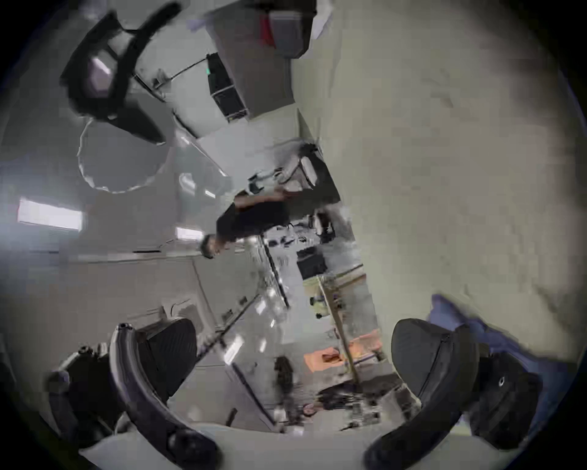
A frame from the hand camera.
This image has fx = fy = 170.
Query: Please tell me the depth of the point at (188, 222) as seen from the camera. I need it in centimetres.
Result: 599.7 cm.
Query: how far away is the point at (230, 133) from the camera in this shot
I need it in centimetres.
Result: 240.4 cm.
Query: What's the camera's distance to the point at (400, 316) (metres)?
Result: 0.664 m.
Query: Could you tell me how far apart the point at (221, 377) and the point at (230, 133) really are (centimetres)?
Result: 655.2 cm.
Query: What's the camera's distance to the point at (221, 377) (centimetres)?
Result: 402.6 cm.
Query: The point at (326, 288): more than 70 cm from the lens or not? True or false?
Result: True.
